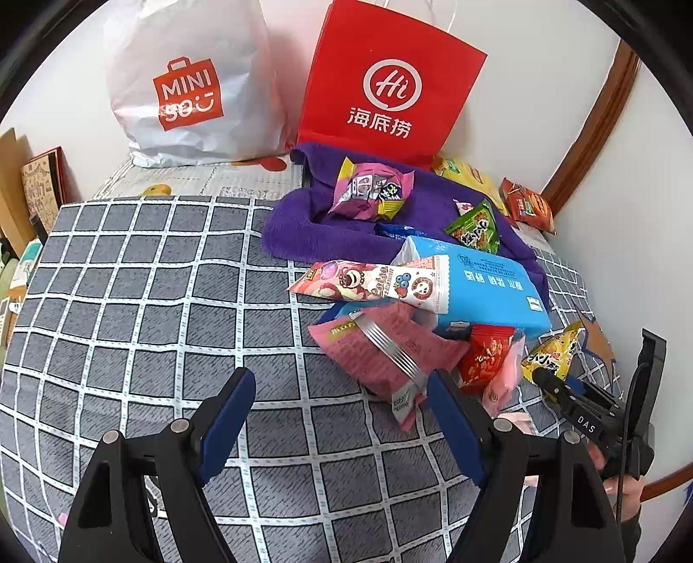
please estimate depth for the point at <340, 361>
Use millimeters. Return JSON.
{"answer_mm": 169}
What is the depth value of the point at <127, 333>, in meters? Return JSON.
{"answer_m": 0.151}
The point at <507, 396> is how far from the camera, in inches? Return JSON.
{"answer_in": 6.3}
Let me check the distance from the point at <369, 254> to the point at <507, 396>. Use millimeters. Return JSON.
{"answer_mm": 164}
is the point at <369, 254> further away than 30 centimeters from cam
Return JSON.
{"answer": false}
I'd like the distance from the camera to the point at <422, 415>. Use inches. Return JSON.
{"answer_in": 7.0}
